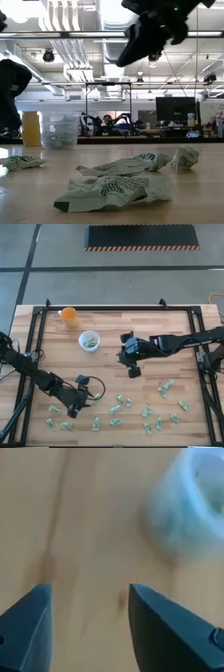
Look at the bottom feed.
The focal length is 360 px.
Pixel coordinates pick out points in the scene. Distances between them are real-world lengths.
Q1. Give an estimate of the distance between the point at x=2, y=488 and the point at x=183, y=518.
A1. ~14.3 centimeters

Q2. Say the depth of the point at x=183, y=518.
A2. ~27.6 centimeters

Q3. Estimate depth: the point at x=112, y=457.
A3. ~33.8 centimeters

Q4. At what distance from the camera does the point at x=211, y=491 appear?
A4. ~31.5 centimeters

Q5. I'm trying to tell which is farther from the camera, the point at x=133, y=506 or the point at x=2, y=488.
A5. the point at x=133, y=506

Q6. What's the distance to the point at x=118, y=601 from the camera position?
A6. ~29.5 centimeters

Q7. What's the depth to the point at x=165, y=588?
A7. ~31.8 centimeters

